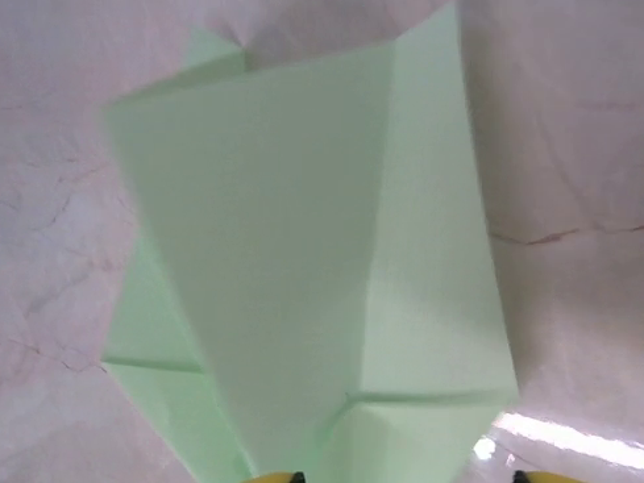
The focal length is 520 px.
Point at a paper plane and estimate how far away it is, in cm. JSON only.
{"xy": [314, 249], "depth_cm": 13.5}
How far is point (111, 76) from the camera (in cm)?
18.2
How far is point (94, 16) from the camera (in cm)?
18.0
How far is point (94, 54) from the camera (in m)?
0.184
